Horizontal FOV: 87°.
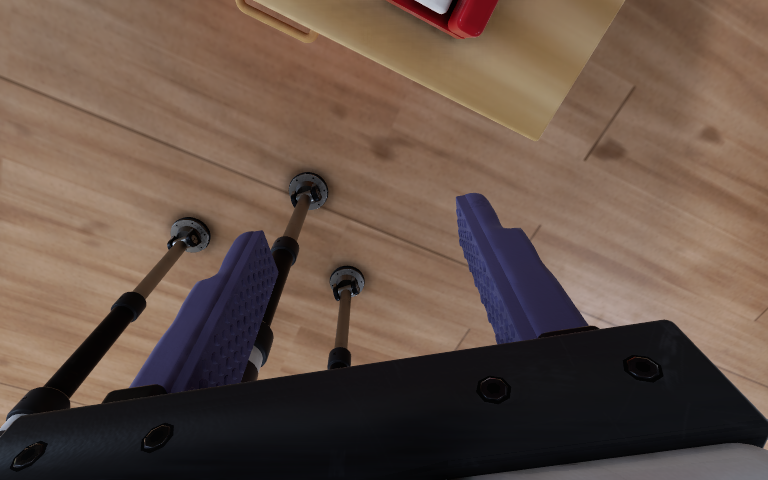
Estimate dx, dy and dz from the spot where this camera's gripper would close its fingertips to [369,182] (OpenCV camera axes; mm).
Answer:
(-29, -144, 866)

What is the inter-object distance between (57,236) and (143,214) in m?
0.242

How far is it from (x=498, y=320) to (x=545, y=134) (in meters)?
0.992

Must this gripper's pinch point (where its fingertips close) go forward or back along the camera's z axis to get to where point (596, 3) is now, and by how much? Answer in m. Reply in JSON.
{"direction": "forward", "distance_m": 0.146}

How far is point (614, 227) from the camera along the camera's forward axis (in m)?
1.100

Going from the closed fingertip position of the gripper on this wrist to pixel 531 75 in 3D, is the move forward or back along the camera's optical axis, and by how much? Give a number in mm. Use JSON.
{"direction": "forward", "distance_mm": 166}

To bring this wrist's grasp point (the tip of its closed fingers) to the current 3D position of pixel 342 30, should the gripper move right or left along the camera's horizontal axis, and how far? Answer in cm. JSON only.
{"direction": "left", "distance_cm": 2.3}

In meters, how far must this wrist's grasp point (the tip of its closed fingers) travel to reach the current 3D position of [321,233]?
0.937

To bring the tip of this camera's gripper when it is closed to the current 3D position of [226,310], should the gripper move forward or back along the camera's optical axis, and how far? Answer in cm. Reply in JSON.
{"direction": "back", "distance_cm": 4.1}

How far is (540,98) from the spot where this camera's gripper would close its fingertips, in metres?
0.247

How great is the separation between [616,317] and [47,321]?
1.688m

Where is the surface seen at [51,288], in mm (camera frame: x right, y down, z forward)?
(-923, 135, 1120)

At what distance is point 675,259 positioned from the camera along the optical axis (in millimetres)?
1152

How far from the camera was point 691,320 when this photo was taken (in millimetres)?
1253

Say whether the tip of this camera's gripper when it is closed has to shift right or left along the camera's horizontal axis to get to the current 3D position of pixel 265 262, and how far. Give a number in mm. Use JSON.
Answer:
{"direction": "left", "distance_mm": 35}

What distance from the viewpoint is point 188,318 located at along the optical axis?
108mm

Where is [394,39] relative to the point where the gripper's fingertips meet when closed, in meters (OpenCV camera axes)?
(0.016, -0.149, 0.151)

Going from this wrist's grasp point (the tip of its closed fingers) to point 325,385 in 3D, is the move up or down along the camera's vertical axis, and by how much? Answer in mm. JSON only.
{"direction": "down", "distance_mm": 24}

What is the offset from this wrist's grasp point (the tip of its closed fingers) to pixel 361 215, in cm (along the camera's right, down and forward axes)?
(-5.1, -6.3, 90.5)

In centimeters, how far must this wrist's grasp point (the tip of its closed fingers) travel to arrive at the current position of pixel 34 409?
62.7
